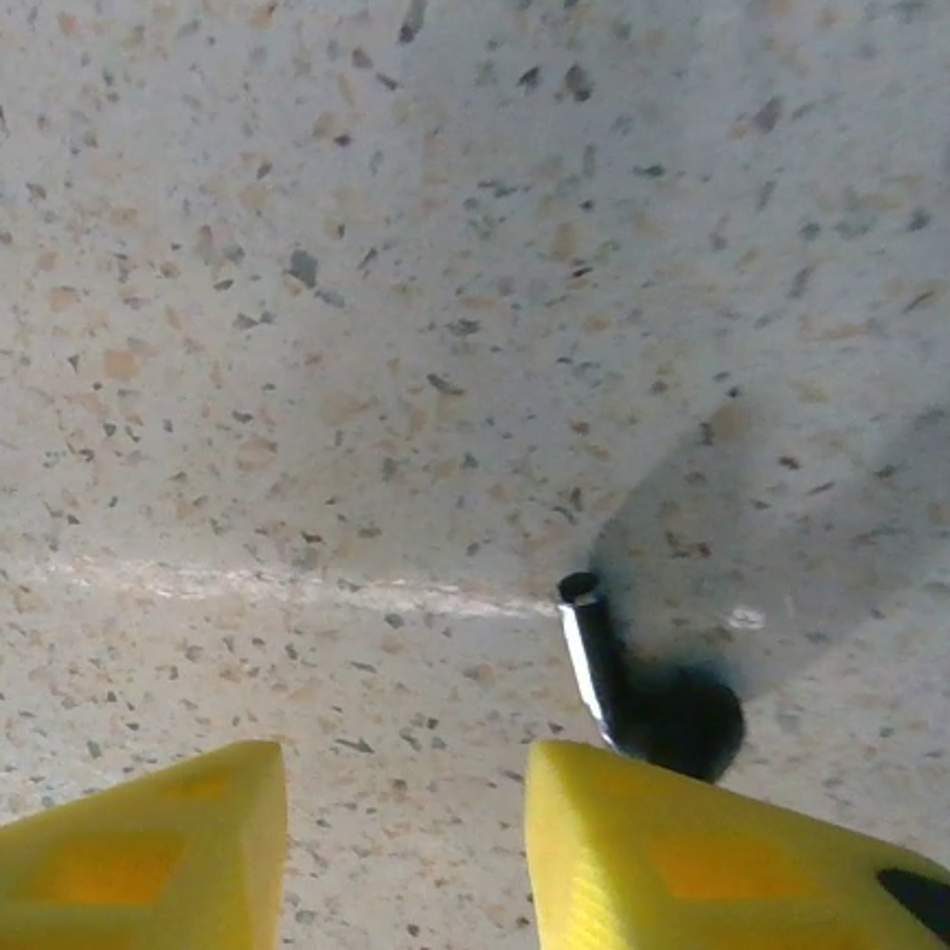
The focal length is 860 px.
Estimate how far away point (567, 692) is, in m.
0.115
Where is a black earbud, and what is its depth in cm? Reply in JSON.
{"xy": [679, 725], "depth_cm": 10.9}
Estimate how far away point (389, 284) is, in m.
0.097
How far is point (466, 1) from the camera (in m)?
0.085
